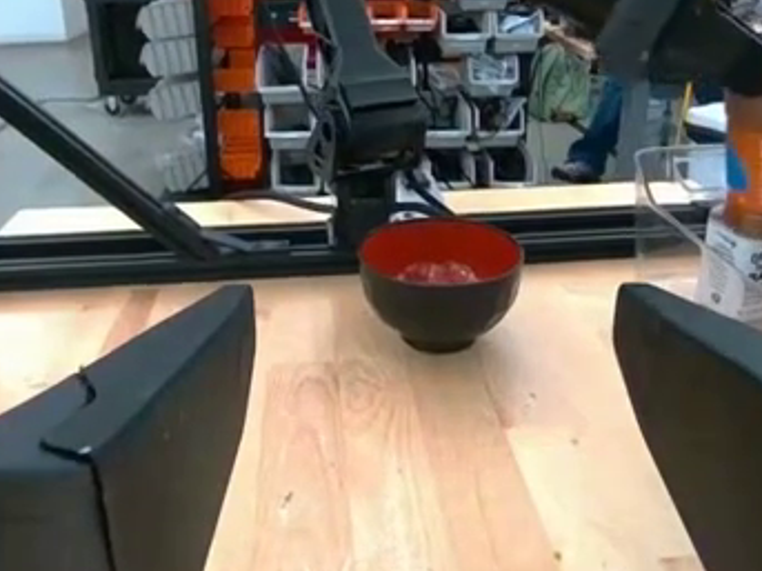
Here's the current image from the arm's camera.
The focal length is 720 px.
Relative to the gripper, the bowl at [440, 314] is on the right.
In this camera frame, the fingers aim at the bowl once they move down.
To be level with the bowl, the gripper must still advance 311 millimetres.
